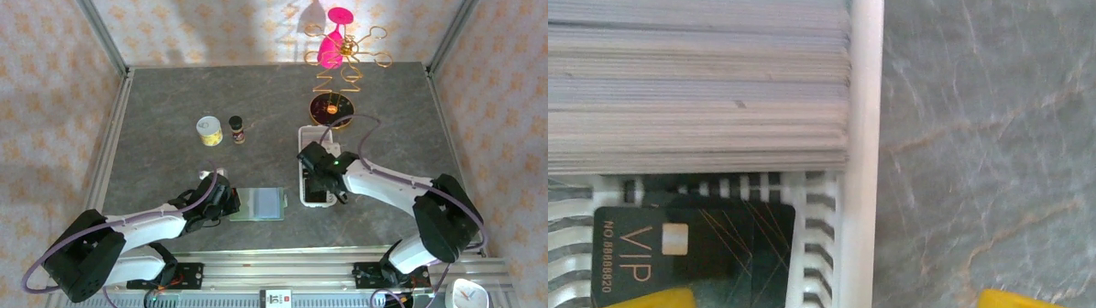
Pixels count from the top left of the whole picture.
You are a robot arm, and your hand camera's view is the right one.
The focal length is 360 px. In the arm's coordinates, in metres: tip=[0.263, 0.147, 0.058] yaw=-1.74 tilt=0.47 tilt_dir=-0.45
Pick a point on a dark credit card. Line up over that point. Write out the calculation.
Dark credit card: at (694, 248)
Spot straight below the gripper: (830, 289)
Gap right in the image ~ -0.045 m
Gap up in the image ~ 0.008 m
Image right, in the arm's axes = (cos(yaw), sin(yaw)) = (cos(-1.74), sin(-1.74)) = (-0.168, -0.986)
Image up, in the arm's axes = (-sin(yaw), cos(yaw)) = (0.986, -0.168)
Move = gap right * image right + gap up * image up = -0.045 * (-0.168, -0.986) + 0.008 * (0.986, -0.168) = (0.015, 0.043) m
Goal = tip + move = (0.263, 0.147) + (0.015, 0.043) = (0.278, 0.190) m
Distance to move = sqrt(0.015**2 + 0.043**2) = 0.046 m
Lined up before moving (within 0.02 m)? 0.046 >= 0.02, so no
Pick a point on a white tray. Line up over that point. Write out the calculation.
White tray: at (860, 92)
Spot straight below the gripper: (830, 289)
Gap right in the image ~ 0.008 m
Gap up in the image ~ 0.056 m
Image right, in the arm's axes = (cos(yaw), sin(yaw)) = (cos(-1.74), sin(-1.74)) = (-0.168, -0.986)
Image up, in the arm's axes = (-sin(yaw), cos(yaw)) = (0.986, -0.168)
Move = gap right * image right + gap up * image up = 0.008 * (-0.168, -0.986) + 0.056 * (0.986, -0.168) = (0.054, -0.017) m
Goal = tip + move = (0.263, 0.147) + (0.054, -0.017) = (0.317, 0.130) m
Distance to move = sqrt(0.054**2 + (-0.017)**2) = 0.057 m
Lined up before moving (within 0.02 m)? 0.057 >= 0.02, so no
